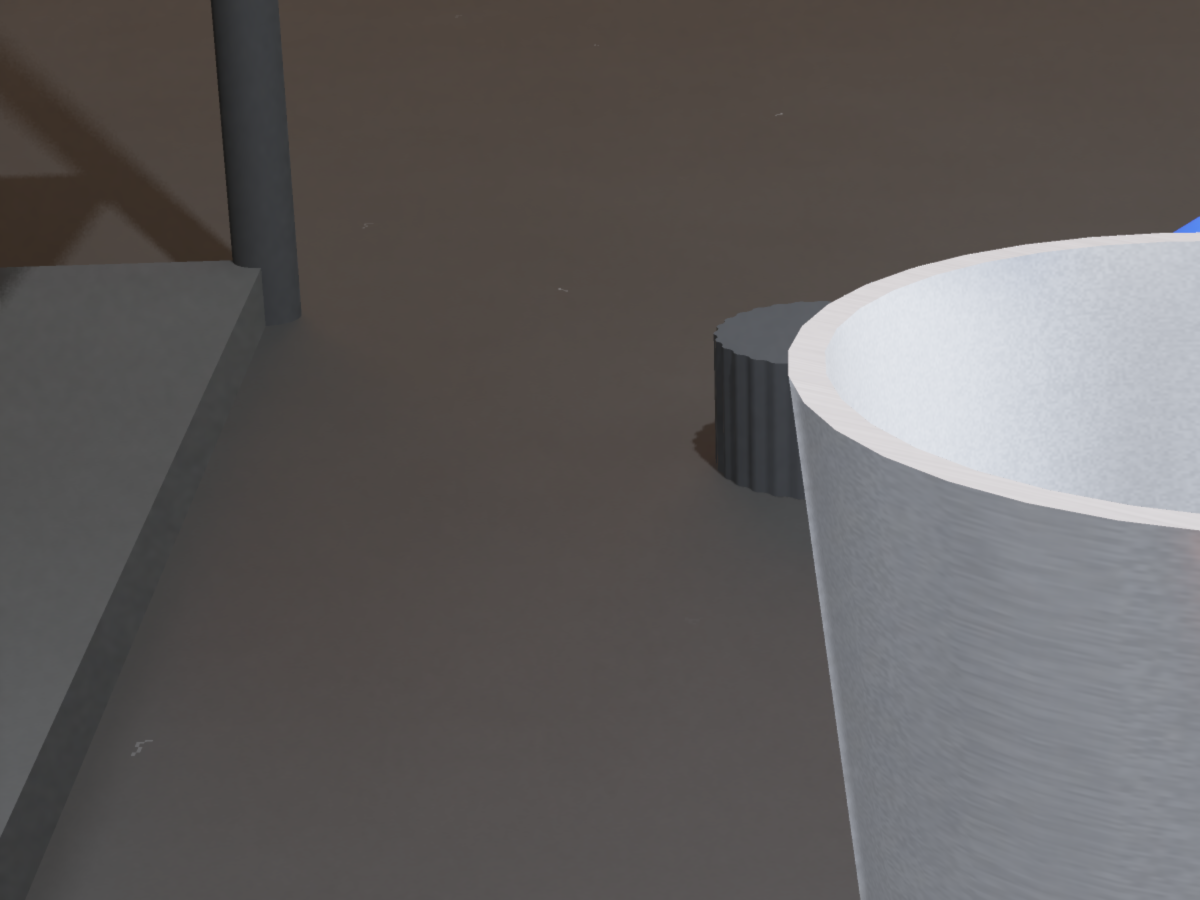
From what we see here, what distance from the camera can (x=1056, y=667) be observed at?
7.04 inches

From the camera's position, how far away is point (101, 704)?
0.362 meters

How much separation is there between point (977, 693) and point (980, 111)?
54.7 cm

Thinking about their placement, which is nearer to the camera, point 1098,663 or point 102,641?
point 1098,663

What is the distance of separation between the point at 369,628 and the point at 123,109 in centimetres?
40.1

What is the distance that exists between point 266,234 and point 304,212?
9.8 centimetres

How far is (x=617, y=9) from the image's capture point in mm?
884

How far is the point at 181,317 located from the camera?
0.503 metres

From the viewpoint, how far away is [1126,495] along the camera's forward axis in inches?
9.46

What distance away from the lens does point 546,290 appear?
55.9 cm

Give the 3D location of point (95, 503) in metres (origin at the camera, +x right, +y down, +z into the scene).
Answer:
(-0.081, 0.009, 0.407)

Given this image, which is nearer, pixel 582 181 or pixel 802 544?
pixel 802 544

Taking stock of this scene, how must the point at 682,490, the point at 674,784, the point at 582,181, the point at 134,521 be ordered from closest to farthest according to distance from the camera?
the point at 674,784 → the point at 134,521 → the point at 682,490 → the point at 582,181

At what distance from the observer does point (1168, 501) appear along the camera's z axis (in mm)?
241

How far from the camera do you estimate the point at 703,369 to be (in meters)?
0.503

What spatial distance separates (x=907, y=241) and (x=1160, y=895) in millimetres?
414

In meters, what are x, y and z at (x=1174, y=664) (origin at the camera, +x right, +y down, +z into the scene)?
(0.039, 0.015, 0.174)

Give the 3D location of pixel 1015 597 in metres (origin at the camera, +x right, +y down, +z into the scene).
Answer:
(0.029, 0.010, 0.178)

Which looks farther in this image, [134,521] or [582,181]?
[582,181]

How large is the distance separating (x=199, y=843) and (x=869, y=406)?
0.140 metres

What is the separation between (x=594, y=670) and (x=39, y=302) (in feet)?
0.638

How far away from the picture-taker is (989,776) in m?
0.187

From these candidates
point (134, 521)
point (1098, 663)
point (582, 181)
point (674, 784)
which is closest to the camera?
point (1098, 663)
